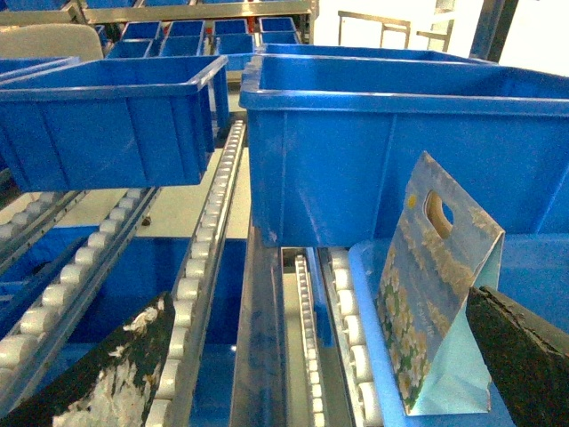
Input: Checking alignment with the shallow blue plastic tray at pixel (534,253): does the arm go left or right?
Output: right
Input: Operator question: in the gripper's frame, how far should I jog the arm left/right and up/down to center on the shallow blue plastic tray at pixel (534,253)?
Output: right 264 mm, down 168 mm
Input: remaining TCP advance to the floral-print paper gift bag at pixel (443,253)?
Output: 108 mm
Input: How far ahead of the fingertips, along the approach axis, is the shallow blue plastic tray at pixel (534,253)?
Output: 251 mm
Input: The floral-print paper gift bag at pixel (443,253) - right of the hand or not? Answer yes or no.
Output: yes
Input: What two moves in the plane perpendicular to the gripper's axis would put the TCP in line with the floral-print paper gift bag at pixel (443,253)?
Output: right 85 mm, down 62 mm
